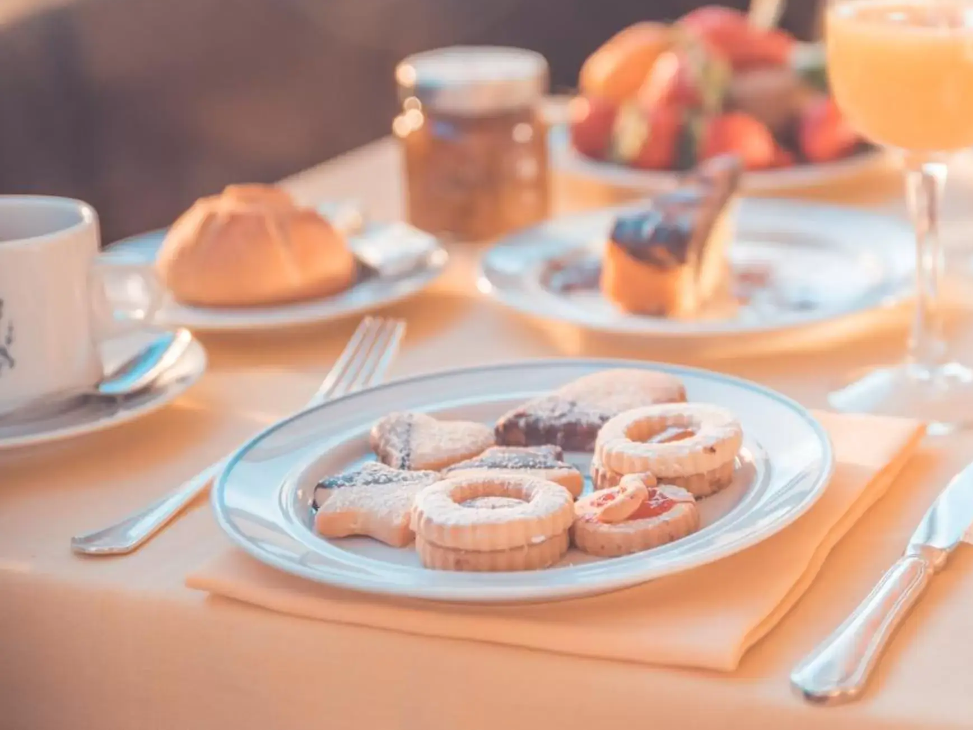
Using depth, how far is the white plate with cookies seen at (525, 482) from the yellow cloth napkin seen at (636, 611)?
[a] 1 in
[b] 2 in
[b]
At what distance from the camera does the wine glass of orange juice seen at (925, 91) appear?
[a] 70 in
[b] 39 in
[b]
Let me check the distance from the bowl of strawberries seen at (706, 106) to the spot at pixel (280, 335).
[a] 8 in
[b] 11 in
[b]
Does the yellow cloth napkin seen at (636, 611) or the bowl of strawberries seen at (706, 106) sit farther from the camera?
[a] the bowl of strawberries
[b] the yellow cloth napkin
[a]
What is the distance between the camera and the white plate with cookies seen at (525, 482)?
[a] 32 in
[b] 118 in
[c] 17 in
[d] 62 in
[a]
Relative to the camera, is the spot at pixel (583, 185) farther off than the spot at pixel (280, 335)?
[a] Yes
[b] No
[a]
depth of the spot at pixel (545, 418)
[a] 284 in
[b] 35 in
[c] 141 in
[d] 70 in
[b]
